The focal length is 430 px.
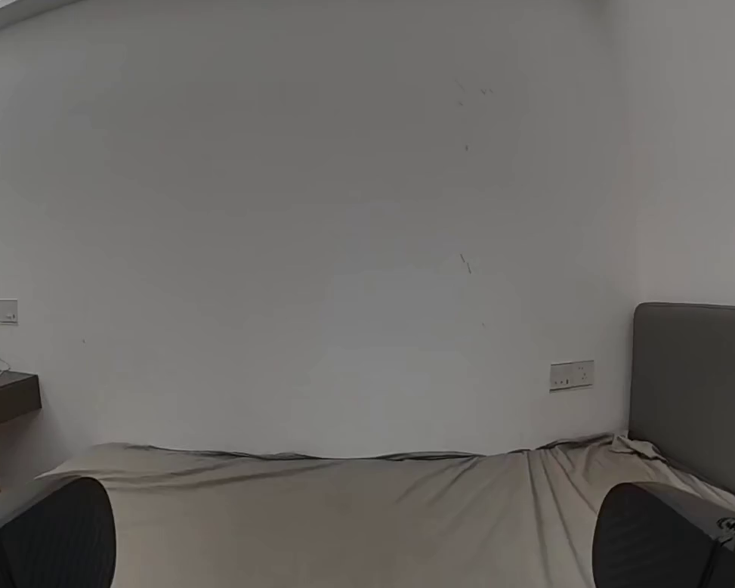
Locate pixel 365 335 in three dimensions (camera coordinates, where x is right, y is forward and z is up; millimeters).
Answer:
(-7, 1381, -135)

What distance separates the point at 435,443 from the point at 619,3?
5.958 feet

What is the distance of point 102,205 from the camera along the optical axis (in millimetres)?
1343

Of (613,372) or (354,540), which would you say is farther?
(613,372)

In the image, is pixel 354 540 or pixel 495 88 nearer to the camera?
pixel 354 540

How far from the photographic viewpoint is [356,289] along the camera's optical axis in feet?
4.51

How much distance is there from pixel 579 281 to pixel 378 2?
124.7 centimetres

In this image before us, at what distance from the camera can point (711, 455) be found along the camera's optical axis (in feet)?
2.99

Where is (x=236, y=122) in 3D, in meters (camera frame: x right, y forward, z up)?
(-0.447, 1.349, 0.587)

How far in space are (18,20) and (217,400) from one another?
1.98 metres

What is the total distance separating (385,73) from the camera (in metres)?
1.36

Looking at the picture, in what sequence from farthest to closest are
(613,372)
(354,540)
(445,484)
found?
(613,372) > (445,484) > (354,540)

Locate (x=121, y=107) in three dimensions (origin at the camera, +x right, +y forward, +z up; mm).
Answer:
(-917, 1334, 690)

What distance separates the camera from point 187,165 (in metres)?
1.35

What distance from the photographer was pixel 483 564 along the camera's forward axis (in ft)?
2.53

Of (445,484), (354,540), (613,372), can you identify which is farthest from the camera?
(613,372)

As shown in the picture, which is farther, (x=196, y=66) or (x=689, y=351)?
(x=196, y=66)

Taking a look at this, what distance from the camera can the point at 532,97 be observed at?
137.1 cm

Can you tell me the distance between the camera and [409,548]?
0.86m

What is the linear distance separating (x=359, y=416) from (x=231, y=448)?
18.21 inches

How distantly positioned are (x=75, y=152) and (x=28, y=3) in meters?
0.84

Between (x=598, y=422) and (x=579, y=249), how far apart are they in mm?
642

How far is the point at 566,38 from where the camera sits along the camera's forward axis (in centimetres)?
136.8
